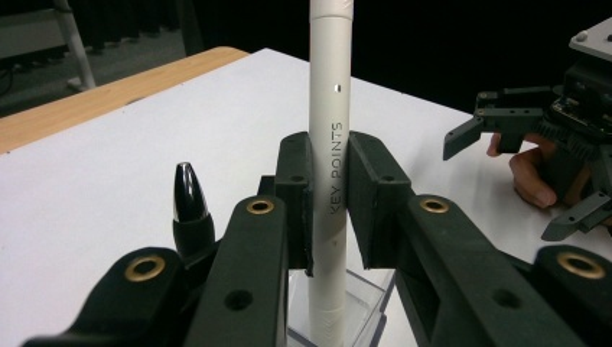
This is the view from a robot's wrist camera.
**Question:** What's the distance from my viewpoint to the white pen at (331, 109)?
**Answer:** 0.100 m

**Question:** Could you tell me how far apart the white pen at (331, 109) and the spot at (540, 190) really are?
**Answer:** 0.269 m

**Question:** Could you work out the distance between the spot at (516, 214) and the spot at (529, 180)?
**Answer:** 0.037 m

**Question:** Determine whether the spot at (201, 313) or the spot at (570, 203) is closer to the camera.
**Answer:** the spot at (201, 313)

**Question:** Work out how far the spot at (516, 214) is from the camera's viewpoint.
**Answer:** 0.299 m

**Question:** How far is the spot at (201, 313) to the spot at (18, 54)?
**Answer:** 1.771 m

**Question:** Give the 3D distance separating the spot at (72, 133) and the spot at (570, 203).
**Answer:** 0.480 m

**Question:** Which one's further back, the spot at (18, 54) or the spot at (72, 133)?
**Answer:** the spot at (18, 54)

